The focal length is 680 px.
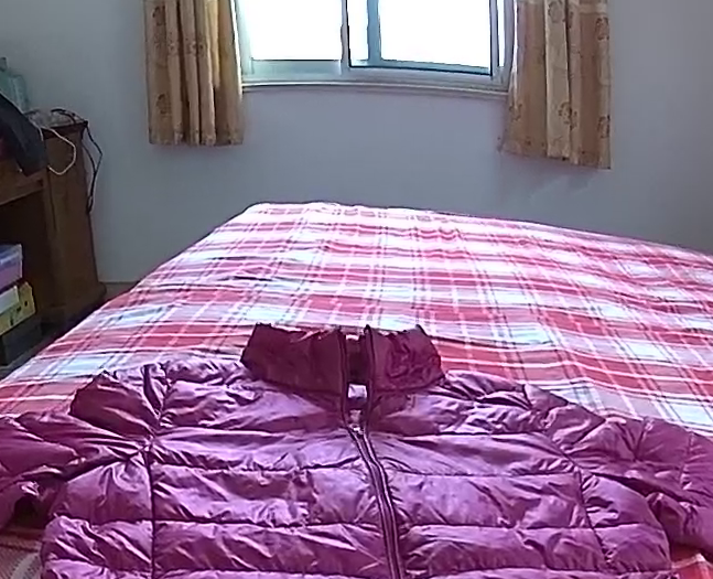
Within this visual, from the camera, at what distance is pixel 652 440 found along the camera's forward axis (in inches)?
20.24

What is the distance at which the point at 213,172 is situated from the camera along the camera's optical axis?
2381 mm

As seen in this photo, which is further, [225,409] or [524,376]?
[524,376]

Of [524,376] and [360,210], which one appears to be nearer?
[524,376]

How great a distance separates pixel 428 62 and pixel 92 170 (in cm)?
127.8

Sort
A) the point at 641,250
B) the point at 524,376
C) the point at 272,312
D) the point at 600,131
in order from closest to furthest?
1. the point at 524,376
2. the point at 272,312
3. the point at 641,250
4. the point at 600,131

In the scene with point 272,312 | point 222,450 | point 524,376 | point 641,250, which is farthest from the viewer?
point 641,250

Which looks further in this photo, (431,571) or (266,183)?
(266,183)

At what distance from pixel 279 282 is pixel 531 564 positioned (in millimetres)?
631

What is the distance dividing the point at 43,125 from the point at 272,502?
2077 mm

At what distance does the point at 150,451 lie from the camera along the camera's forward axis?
17.20 inches

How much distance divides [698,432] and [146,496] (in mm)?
461

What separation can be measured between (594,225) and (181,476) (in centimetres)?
208.1

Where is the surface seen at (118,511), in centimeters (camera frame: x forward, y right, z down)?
(37.4, -14.4, 13.3)

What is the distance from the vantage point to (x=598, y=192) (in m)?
2.202

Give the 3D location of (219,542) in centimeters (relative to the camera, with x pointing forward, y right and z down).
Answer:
(35.6, -7.6, 14.3)

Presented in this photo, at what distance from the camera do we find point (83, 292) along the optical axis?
234.0 cm

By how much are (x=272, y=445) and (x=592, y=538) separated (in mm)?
238

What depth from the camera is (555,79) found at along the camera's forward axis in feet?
6.620

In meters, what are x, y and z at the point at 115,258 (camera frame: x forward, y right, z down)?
(2.495, -0.917, -0.142)

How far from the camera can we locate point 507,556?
36.8 centimetres

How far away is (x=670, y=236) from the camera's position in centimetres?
218.5

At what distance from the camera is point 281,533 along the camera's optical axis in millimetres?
370
